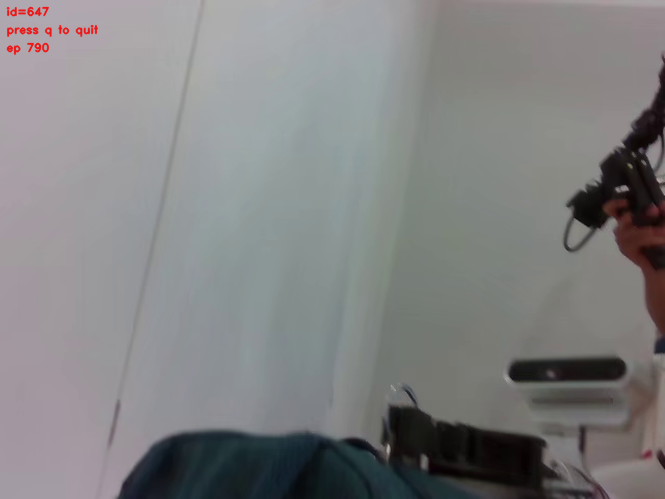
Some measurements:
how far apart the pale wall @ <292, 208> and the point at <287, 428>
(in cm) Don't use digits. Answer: Thirty-nine centimetres.
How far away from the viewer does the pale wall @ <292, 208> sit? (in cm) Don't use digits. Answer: Ninety-five centimetres.
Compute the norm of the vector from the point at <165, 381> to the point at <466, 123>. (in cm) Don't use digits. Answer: One hundred fourteen centimetres.
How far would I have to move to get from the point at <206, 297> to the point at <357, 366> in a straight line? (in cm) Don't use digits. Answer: Seventy-three centimetres.
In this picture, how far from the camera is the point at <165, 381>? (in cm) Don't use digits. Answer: Seventy-one centimetres.
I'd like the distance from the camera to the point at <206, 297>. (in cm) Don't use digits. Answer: Seventy-six centimetres.
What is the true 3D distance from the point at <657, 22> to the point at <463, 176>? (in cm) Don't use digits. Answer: Fifty-eight centimetres.
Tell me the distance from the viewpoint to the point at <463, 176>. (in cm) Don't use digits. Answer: One hundred fifty-nine centimetres.
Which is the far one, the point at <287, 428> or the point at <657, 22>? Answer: The point at <657, 22>.
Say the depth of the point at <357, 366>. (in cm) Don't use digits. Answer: One hundred forty-three centimetres.
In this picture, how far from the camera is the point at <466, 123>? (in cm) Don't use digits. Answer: One hundred sixty centimetres.
